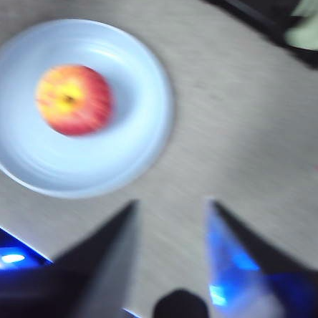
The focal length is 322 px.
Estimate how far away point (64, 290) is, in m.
0.060
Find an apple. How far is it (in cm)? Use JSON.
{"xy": [74, 100], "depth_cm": 31.2}
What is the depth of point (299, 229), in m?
0.382
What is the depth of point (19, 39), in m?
0.376
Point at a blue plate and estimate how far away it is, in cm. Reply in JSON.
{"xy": [128, 139], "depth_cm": 37.4}
